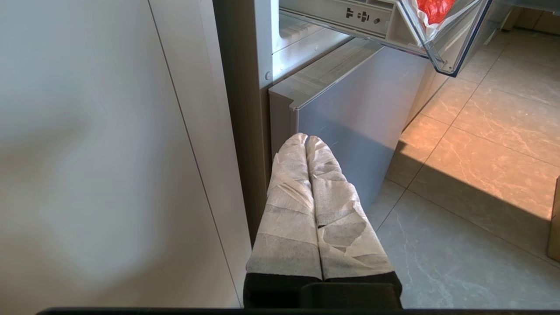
depth check: the spot at (230, 146) vs the spot at (19, 293), which is farther
Answer:
The spot at (230, 146)
Pick the nearer of the spot at (550, 157) and the spot at (37, 49).
Answer:
The spot at (37, 49)
What distance separates the spot at (408, 46) from the camera? Report lengths in cm. Roughly is fine.
Answer:
29cm
Is the spot at (108, 53) nearer the camera than the spot at (490, 141) is?
Answer:
Yes
